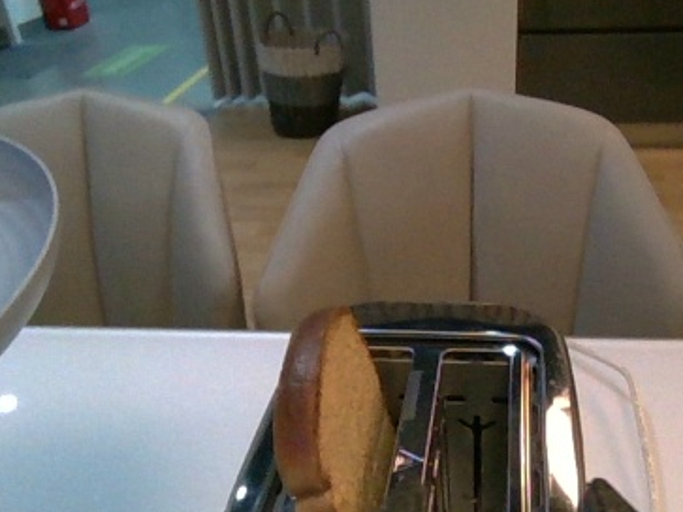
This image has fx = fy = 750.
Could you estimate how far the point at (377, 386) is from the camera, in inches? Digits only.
15.4

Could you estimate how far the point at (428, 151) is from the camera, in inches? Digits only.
35.3

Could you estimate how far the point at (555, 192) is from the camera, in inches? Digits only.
34.2

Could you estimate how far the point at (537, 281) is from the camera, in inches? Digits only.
35.3

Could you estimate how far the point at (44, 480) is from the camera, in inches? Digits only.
24.6

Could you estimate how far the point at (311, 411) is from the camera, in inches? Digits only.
11.7

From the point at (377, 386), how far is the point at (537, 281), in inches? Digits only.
21.8

